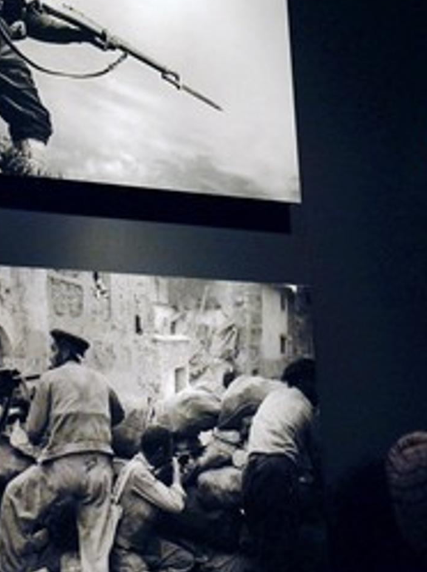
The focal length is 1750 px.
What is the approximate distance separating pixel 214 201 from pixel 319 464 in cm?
55

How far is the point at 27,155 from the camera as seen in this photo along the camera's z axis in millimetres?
3177

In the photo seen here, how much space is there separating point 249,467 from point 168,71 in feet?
2.55

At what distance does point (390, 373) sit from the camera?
356 centimetres

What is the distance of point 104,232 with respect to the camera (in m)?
3.30

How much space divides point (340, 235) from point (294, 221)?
115 mm

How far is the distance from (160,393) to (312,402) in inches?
12.9

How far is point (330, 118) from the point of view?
12.0 feet

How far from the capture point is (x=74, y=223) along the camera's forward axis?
327cm

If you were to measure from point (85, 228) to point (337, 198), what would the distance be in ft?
1.96

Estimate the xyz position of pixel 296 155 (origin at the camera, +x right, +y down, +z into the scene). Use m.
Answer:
(0.16, -0.26, 3.48)

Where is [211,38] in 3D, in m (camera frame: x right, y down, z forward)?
(0.00, -0.49, 3.45)

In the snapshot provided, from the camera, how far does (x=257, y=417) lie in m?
3.30

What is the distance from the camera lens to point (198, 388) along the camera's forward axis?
10.7 ft

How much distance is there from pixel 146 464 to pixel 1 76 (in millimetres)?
751

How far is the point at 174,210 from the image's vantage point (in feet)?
11.1

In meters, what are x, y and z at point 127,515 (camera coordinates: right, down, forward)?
(-0.15, 0.41, 3.12)

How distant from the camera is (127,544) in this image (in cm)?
311
